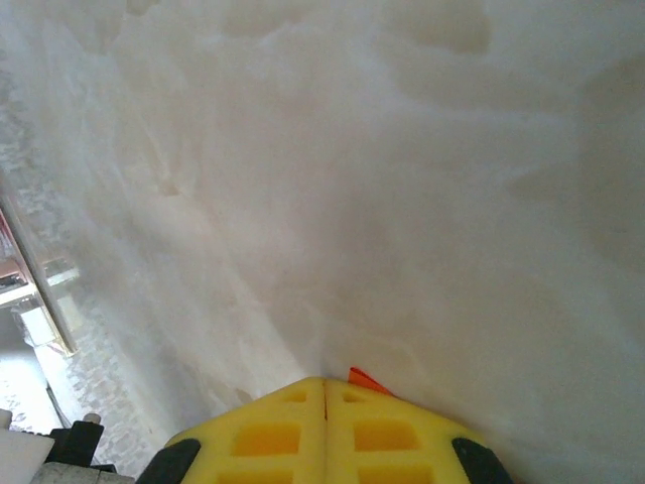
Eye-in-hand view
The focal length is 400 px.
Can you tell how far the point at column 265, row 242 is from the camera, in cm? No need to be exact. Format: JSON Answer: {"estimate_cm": 9}
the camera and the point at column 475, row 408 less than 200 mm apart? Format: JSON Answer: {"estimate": true}
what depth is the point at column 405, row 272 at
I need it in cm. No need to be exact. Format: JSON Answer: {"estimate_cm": 7}
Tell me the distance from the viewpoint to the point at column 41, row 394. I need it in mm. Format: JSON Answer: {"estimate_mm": 584}
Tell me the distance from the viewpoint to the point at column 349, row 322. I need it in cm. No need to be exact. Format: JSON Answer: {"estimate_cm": 8}
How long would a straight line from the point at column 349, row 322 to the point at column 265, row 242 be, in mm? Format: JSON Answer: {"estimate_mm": 26}
